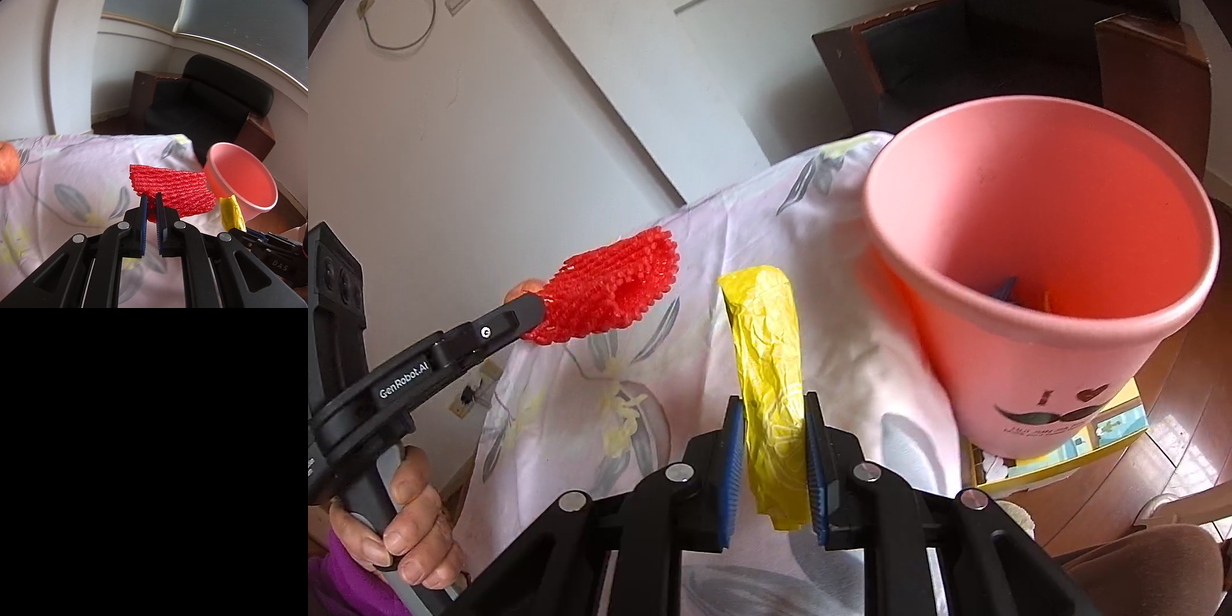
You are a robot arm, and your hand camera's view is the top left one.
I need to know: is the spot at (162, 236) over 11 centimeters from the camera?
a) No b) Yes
a)
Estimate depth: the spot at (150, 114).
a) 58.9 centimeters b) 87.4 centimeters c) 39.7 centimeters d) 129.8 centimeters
b)
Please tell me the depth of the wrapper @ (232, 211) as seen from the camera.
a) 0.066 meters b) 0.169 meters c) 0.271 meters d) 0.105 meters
b)
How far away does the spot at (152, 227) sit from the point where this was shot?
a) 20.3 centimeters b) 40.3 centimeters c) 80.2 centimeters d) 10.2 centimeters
a)
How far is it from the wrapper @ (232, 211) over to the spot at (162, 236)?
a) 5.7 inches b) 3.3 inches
a)
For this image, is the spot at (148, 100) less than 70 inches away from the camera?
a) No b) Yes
b)
